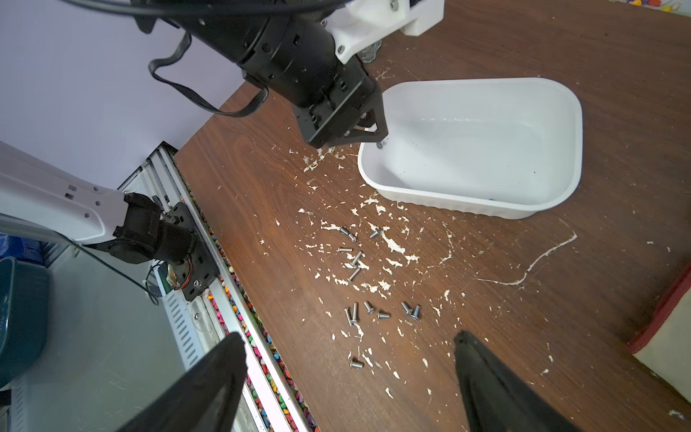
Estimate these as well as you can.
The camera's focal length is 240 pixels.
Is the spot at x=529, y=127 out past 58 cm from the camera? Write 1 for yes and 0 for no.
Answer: 0
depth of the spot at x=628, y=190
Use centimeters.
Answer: 28.0 cm
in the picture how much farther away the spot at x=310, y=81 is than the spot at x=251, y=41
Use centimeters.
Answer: 3.5 cm
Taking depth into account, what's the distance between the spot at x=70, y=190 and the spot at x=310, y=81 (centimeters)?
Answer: 33.4 cm
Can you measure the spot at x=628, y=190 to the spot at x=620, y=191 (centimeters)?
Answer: 0.7 cm
